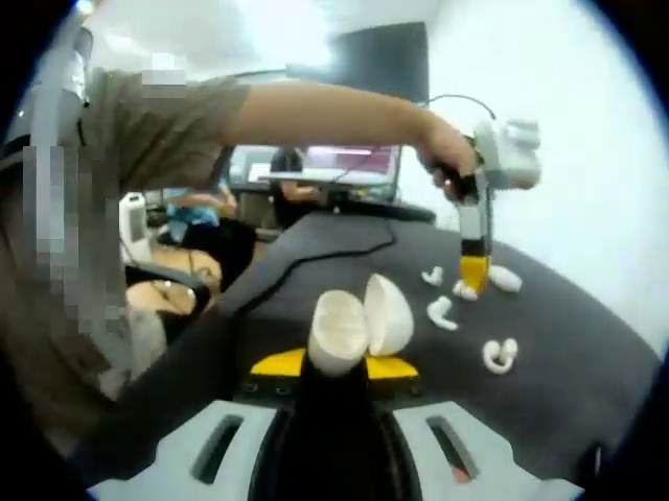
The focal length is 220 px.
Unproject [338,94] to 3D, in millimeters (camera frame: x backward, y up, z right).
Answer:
(-172, 150, 3)

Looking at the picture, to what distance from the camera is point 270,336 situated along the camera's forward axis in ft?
0.445

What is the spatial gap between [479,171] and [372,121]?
0.370 ft

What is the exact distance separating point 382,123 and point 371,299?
17.0 cm

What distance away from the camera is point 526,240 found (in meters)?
0.515

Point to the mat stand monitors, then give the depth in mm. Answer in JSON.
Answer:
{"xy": [335, 162], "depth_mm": 797}

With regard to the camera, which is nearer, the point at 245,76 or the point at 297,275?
the point at 297,275

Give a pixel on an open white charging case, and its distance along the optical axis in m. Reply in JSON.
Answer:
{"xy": [361, 321], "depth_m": 0.109}

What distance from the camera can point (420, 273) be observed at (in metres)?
0.273

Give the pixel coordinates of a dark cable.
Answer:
(345, 253)

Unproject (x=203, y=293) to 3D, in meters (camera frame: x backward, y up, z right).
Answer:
(-0.457, -0.100, -0.316)

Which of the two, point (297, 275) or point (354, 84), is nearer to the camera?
point (297, 275)

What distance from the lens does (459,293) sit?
0.213 m

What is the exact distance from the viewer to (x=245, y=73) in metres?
2.108

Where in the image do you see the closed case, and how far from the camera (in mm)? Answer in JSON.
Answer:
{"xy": [505, 278], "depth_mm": 244}

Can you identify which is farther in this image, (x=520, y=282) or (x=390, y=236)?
(x=390, y=236)

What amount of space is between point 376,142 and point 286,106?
9.9 cm

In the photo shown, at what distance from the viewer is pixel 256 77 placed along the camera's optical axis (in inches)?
85.19

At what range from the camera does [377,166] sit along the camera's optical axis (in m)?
0.699

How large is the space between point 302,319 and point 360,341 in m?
0.072

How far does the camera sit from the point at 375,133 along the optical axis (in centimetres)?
19.7
